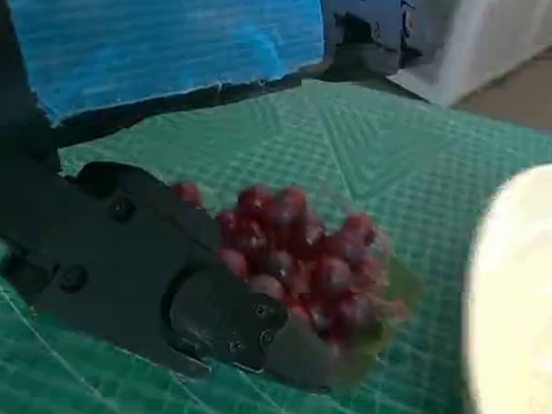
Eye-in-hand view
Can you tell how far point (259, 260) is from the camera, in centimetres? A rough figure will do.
Somewhere near 22 cm.

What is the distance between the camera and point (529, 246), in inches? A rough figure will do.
I'd say 10 in.

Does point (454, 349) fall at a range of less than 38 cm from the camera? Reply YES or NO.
YES

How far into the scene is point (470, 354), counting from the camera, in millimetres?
184 mm.

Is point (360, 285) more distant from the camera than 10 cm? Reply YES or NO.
YES

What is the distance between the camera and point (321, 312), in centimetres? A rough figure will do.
About 21 cm.

